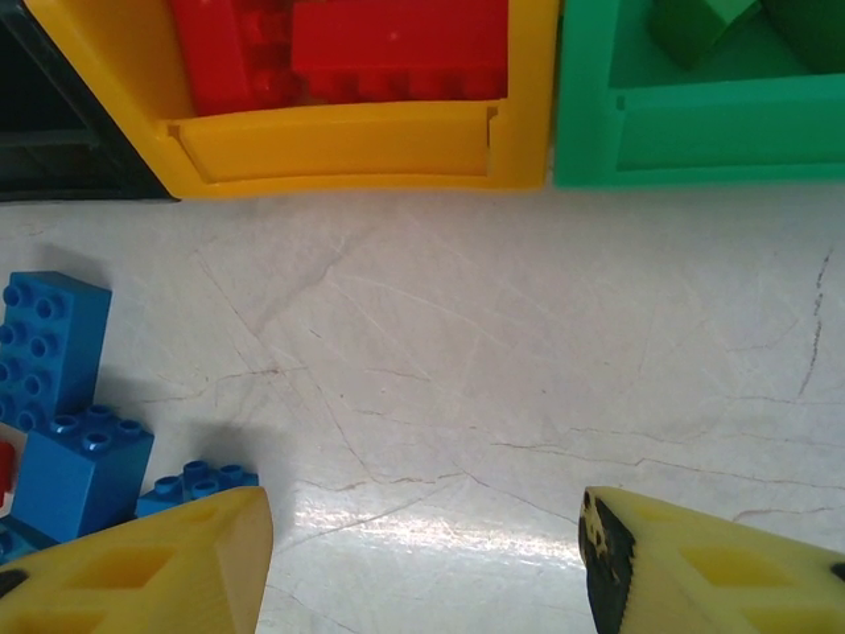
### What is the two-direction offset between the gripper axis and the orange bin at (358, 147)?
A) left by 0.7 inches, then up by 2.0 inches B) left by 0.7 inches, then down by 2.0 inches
A

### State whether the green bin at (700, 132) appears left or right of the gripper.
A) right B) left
A

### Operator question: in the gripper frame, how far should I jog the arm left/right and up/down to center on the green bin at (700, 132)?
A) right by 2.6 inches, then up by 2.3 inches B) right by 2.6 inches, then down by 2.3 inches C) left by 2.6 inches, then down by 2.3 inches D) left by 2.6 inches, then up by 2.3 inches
A

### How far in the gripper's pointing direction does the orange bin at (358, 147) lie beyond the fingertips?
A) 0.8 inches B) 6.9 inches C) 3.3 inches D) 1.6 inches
C

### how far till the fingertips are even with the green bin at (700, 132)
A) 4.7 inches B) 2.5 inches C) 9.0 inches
B

